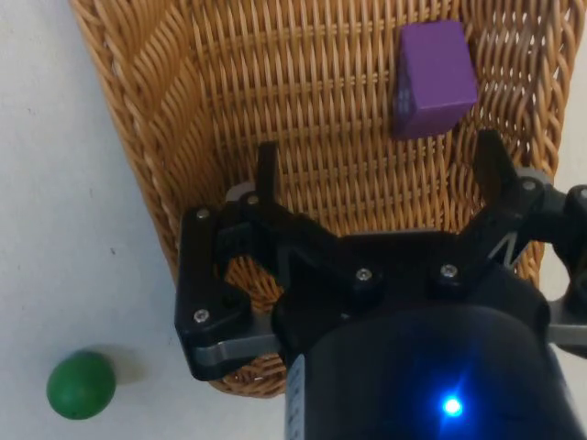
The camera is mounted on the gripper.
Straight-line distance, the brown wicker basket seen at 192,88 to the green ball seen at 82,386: 21.8 cm.
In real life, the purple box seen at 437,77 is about 5.6 cm long.
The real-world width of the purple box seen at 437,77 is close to 3.5 cm.
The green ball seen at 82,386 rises 3.9 cm from the tabletop.
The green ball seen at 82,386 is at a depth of 36.7 cm.
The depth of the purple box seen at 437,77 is 26.1 cm.
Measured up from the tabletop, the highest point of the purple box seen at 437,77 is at 4.2 cm.
